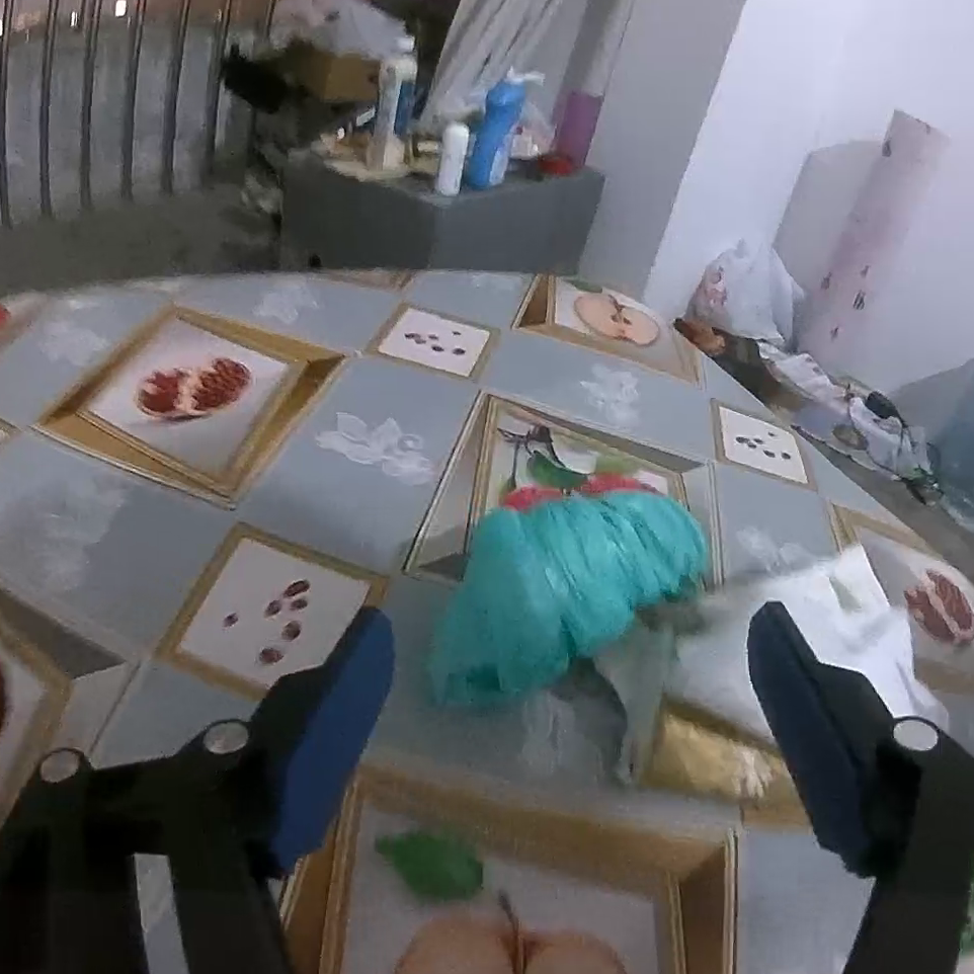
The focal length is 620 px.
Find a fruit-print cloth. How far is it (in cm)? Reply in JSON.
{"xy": [65, 443], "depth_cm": 21.8}
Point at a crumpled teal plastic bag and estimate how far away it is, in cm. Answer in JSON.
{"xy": [571, 595], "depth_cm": 18.2}
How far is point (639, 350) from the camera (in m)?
0.42
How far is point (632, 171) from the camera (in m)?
1.28
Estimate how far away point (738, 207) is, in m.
1.44
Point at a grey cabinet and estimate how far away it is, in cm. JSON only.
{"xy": [450, 211], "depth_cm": 82.4}
